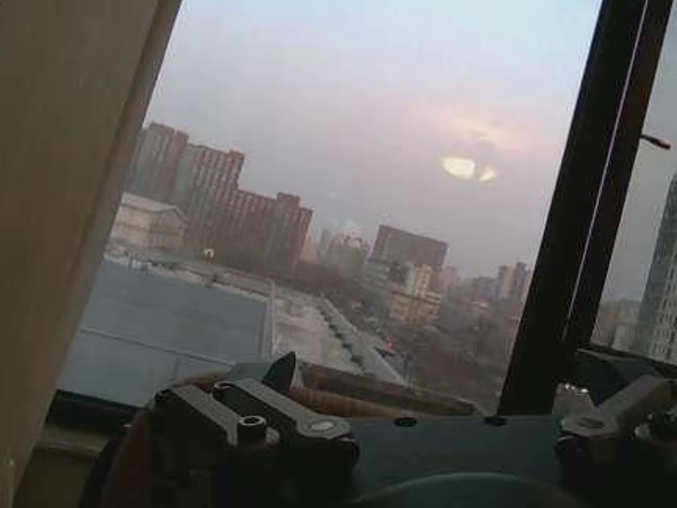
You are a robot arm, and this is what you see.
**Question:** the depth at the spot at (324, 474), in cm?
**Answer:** approx. 13 cm

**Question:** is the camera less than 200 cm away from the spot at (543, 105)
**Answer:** yes

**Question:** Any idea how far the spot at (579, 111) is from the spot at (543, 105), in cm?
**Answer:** approx. 10 cm

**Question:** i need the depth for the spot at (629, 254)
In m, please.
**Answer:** approx. 1.51 m

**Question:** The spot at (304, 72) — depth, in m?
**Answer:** approx. 1.39 m

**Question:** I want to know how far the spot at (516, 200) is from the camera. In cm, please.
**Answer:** approx. 145 cm

